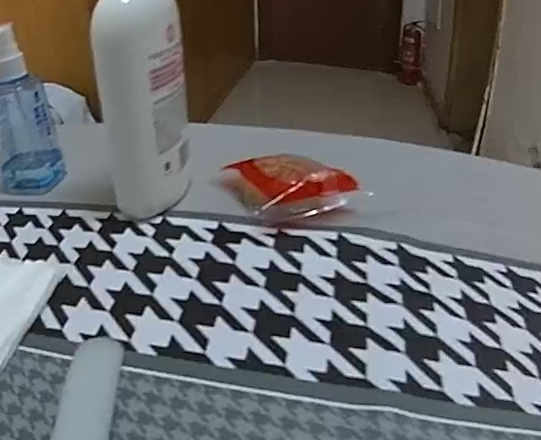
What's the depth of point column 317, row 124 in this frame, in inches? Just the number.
102.1
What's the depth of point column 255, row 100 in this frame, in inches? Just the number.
114.0
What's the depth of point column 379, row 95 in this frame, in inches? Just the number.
123.7
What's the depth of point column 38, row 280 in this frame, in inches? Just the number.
9.8
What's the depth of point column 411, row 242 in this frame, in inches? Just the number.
12.0
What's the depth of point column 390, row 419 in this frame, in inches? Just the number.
7.5
